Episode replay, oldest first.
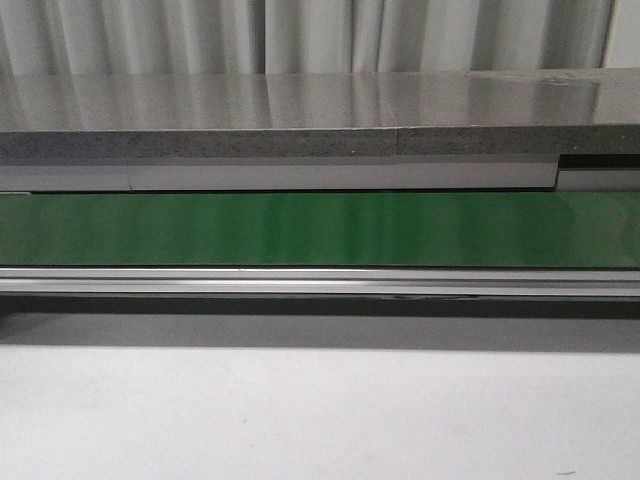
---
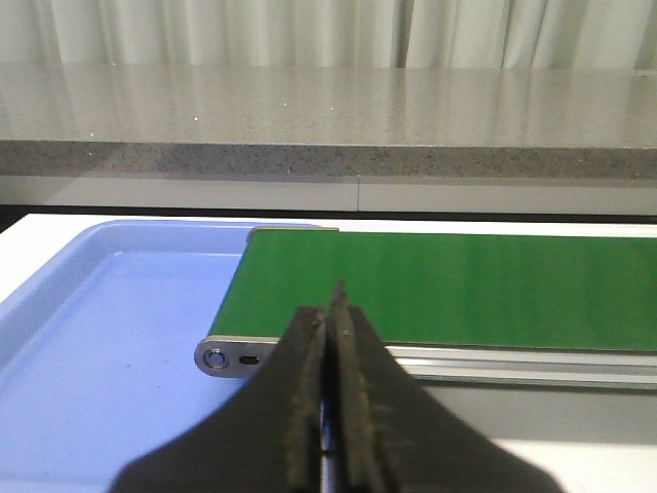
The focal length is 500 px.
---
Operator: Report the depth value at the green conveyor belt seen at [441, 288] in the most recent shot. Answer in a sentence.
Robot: From the look of it, the green conveyor belt seen at [441, 288] in the most recent shot is 35.4 centimeters from the camera.
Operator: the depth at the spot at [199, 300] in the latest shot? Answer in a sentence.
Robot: The range from the camera to the spot at [199, 300] in the latest shot is 45.5 centimeters.
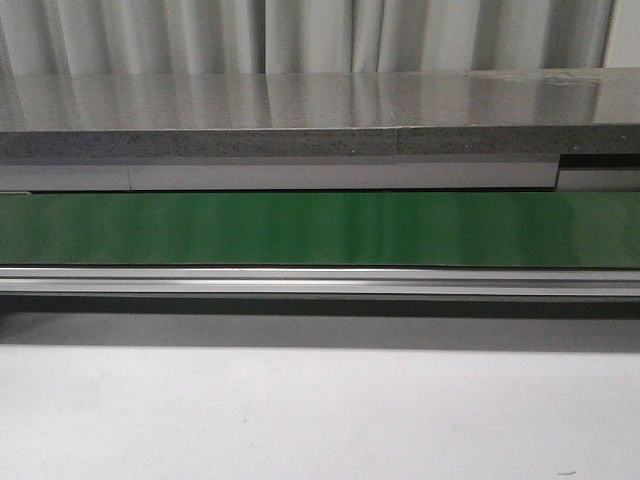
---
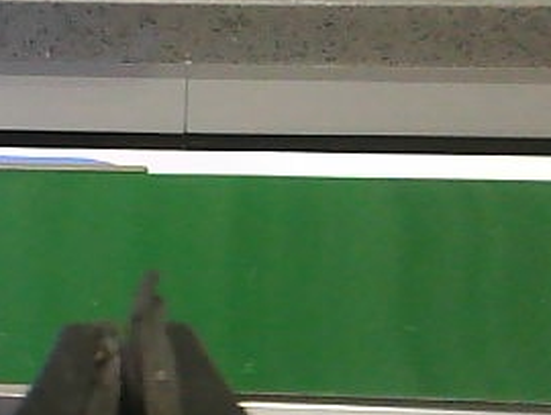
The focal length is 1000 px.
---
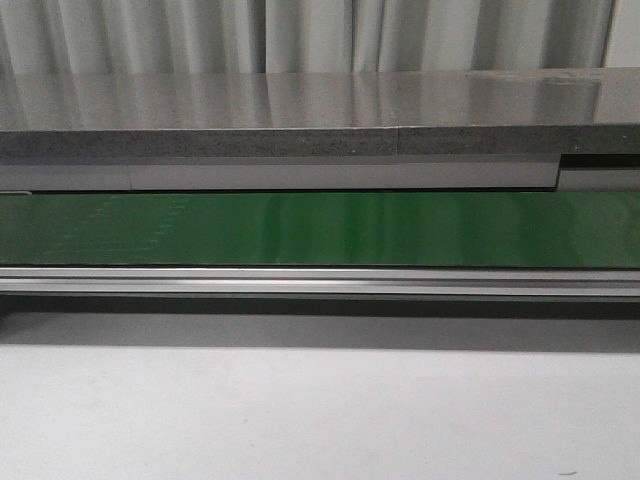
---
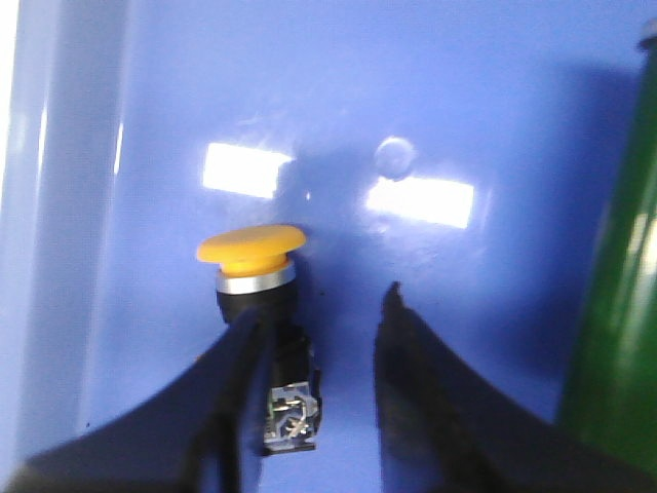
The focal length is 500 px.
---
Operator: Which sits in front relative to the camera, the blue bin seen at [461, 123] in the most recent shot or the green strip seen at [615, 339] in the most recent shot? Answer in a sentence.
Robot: Out of the blue bin seen at [461, 123] in the most recent shot and the green strip seen at [615, 339] in the most recent shot, closest to the camera is the green strip.
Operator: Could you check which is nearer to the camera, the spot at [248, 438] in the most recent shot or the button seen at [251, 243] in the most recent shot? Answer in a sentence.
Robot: Between the button seen at [251, 243] in the most recent shot and the spot at [248, 438] in the most recent shot, the nearer to the camera turns out to be the spot at [248, 438] in the most recent shot.
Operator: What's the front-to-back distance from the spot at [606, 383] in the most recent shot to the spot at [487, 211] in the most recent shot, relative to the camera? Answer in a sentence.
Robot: With the spot at [606, 383] in the most recent shot set to zero depth, the spot at [487, 211] in the most recent shot sits at 2.5 centimeters.
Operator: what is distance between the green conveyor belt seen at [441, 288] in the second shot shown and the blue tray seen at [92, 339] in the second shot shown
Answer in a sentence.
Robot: The Euclidean distance from the green conveyor belt seen at [441, 288] in the second shot shown to the blue tray seen at [92, 339] in the second shot shown measures 27.7 centimeters.
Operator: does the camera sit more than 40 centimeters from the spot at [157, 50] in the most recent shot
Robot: No.
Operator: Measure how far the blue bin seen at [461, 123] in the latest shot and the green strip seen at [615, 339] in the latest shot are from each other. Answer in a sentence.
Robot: The vector from the blue bin seen at [461, 123] in the latest shot to the green strip seen at [615, 339] in the latest shot has a length of 7.4 centimeters.
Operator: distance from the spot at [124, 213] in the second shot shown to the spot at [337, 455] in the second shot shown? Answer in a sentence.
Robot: distance from the spot at [124, 213] in the second shot shown to the spot at [337, 455] in the second shot shown is roughly 61.2 centimeters
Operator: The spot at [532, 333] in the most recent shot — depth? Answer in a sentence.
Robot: The camera's distance to the spot at [532, 333] in the most recent shot comes out to 16.1 centimeters.
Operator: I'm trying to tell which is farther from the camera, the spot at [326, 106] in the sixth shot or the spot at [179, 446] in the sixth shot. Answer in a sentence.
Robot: Between the spot at [326, 106] in the sixth shot and the spot at [179, 446] in the sixth shot, the one lying at greater depth is the spot at [326, 106] in the sixth shot.
